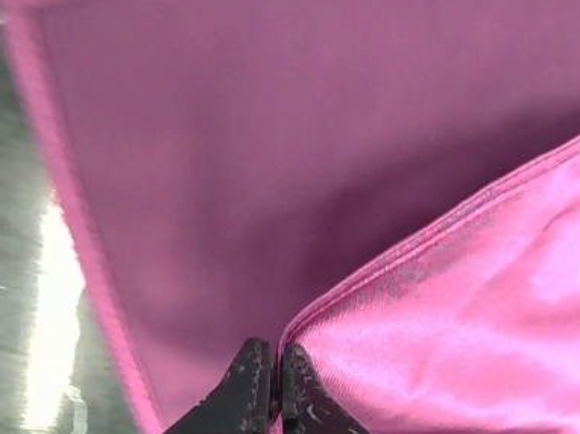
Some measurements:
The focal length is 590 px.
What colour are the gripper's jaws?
Black or dark grey
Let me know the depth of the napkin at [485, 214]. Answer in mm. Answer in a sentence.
I'd say 177 mm.
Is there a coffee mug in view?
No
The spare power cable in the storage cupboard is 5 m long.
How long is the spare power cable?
The spare power cable is 5 m long.
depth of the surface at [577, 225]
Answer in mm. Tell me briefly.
Somewhere near 186 mm.
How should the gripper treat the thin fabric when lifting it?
Pinch the hem, lift slowly
